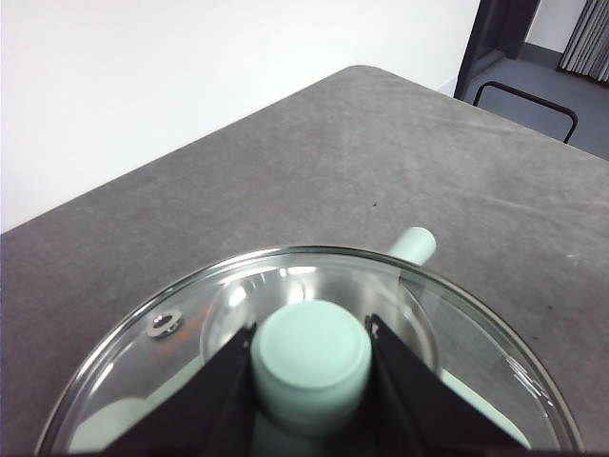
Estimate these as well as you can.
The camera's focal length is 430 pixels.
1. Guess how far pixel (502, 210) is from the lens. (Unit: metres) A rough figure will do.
Estimated at 0.61 metres.
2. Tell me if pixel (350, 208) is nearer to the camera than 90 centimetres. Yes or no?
Yes.
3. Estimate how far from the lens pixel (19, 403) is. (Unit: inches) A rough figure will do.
Roughly 15 inches.
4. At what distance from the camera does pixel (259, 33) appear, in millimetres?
It's 670 millimetres away.
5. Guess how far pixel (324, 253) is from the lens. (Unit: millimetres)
It's 188 millimetres away.
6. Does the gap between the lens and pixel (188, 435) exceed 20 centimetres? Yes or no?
No.
